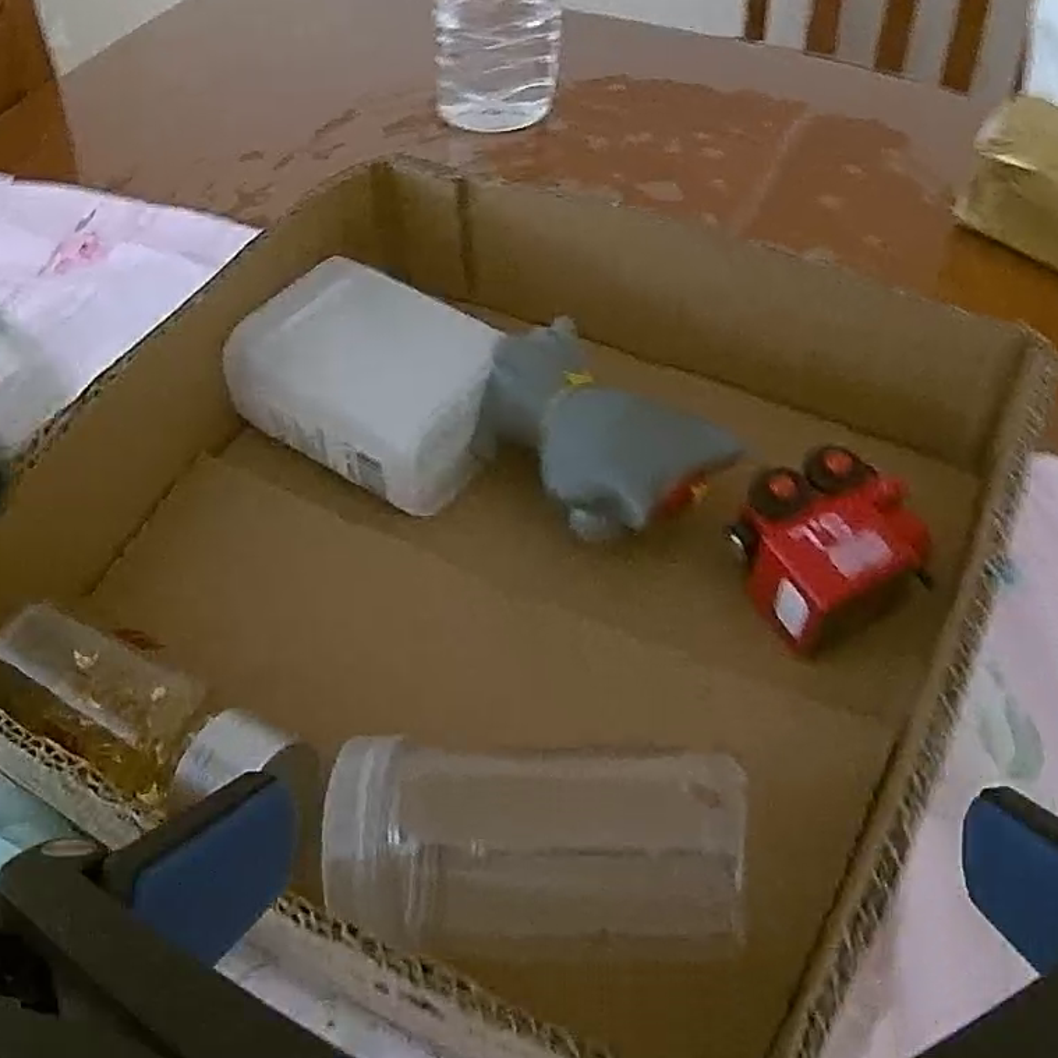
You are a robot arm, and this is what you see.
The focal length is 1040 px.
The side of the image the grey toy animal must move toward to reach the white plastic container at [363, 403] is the left.
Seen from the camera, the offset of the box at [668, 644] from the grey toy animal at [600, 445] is 0.019 m to the right, 0.056 m down and 0.008 m forward.
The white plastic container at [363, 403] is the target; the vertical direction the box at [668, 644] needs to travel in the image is up.
